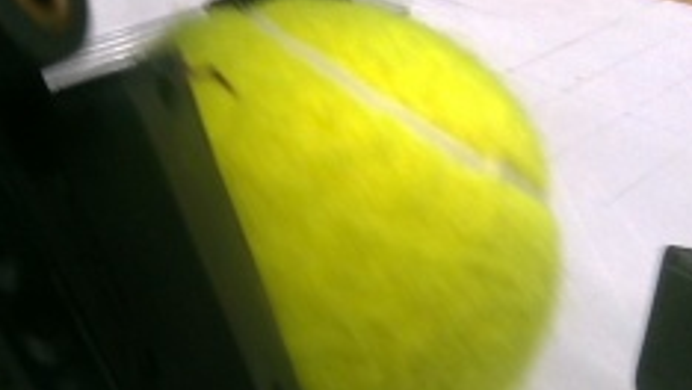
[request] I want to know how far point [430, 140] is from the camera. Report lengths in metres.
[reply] 0.07 metres
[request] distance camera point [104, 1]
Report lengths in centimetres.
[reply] 40 centimetres
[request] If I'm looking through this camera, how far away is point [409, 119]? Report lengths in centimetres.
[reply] 7 centimetres
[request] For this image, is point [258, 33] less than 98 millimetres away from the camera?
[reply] yes
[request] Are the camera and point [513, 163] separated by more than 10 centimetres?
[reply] no
